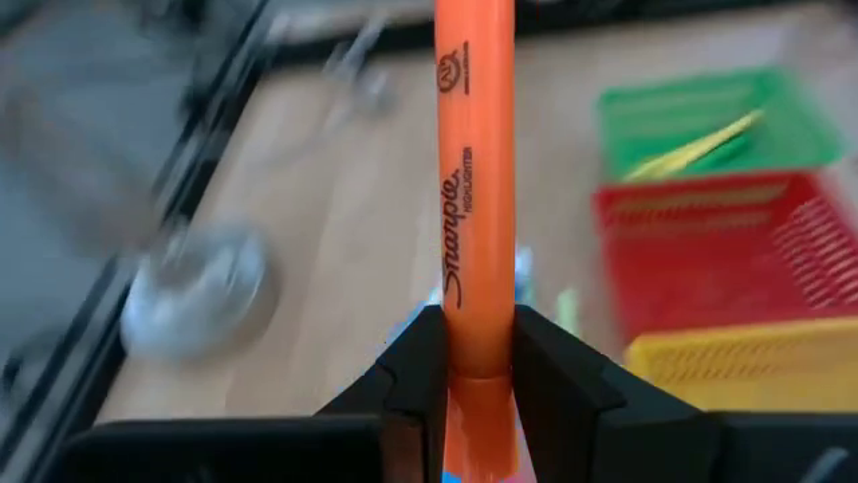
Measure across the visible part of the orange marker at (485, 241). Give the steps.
Real size: about 1.6 cm
Opposite edges: (442, 241), (514, 241)
Size in pixels = 514 - 442 = 72 px
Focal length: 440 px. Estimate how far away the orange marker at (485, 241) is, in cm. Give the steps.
Depth = focal length * real size / size in pixels = 440 * 1.6 / 72 = 9.8 cm
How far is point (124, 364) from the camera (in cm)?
37.8
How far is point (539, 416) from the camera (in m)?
0.080
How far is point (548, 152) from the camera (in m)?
0.436
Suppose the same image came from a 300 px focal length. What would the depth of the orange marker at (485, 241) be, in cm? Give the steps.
Depth = focal length * real size / size in pixels = 300 * 1.6 / 72 = 6.7 cm
